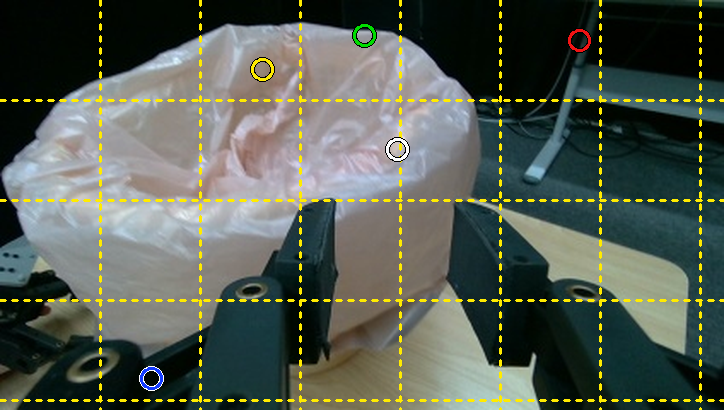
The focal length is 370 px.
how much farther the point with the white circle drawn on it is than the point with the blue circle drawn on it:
0.14 m
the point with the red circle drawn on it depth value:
1.54 m
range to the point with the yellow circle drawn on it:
0.36 m
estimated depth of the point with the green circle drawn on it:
0.33 m
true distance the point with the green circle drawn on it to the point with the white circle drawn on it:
0.18 m
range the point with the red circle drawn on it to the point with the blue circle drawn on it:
1.90 m
